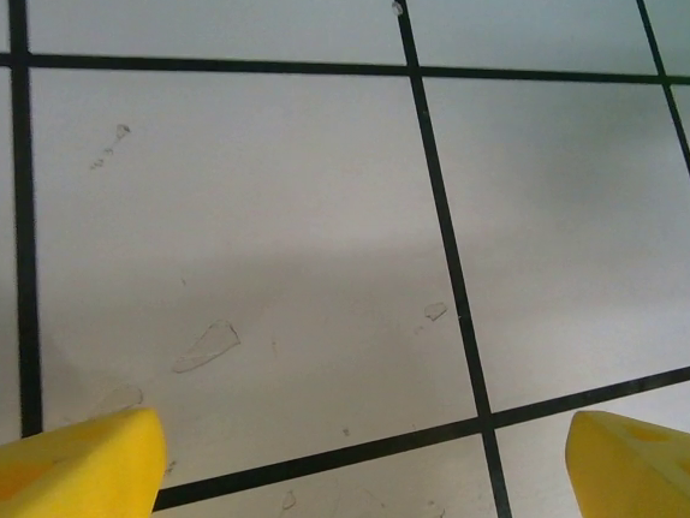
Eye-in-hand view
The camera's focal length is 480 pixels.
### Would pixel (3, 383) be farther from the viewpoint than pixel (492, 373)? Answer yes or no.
No.

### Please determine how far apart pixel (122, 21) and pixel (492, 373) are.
130 mm.

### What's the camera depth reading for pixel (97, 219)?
107 mm.

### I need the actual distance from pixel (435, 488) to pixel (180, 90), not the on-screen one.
115 mm.

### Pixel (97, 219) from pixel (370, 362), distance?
71 mm.

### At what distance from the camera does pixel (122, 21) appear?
119 mm.

